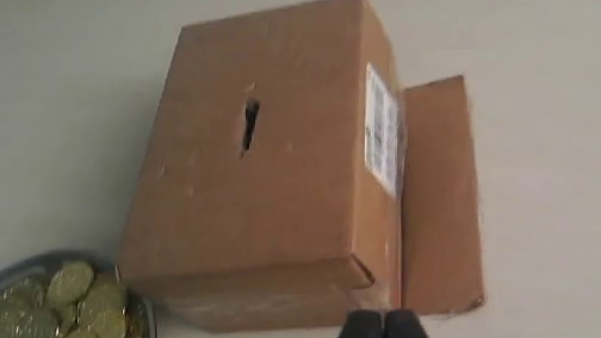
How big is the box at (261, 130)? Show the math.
Real size ≈ 20.9 cm
Edge pixels: (258, 327), (263, 12)
Size in pixels = √((263 - 258)² + (327 - 12)²) = 315 px
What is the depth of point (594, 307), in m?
0.34
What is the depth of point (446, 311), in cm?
36.2
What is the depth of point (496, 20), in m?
0.49
